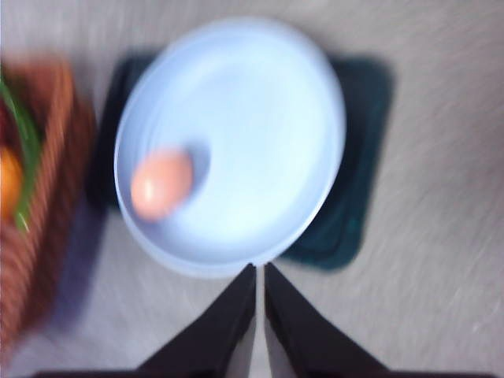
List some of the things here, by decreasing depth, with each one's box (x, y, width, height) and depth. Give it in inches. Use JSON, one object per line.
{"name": "green vegetable", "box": [0, 76, 41, 156], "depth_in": 14.2}
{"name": "orange fruit", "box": [0, 146, 23, 74], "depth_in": 13.9}
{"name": "brown wicker basket", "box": [0, 58, 95, 303], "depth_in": 11.8}
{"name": "white plate", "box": [114, 18, 231, 258], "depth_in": 11.2}
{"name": "brown egg", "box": [131, 151, 62, 70], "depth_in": 10.9}
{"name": "dark green tray", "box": [87, 53, 306, 216], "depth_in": 10.0}

